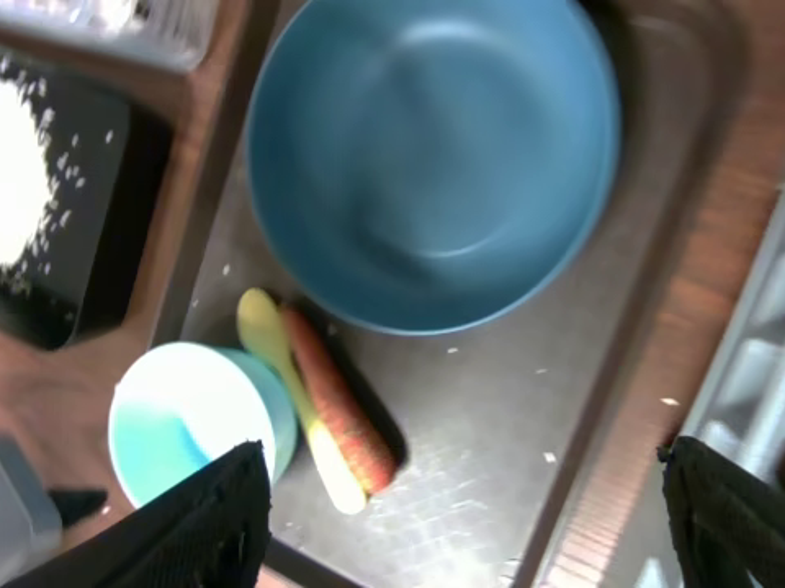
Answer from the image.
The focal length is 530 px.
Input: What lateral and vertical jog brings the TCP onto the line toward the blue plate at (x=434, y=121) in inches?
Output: left 0.6 and up 1.2
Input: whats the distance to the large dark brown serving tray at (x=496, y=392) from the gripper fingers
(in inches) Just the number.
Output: 8.9
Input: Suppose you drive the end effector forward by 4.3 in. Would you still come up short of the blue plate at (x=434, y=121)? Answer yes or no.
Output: yes
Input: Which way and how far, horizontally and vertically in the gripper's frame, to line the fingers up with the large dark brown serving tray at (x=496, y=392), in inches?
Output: right 0.9 and down 4.6
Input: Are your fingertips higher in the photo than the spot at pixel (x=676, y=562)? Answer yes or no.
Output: yes
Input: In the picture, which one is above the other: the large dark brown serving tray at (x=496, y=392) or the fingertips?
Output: the large dark brown serving tray at (x=496, y=392)
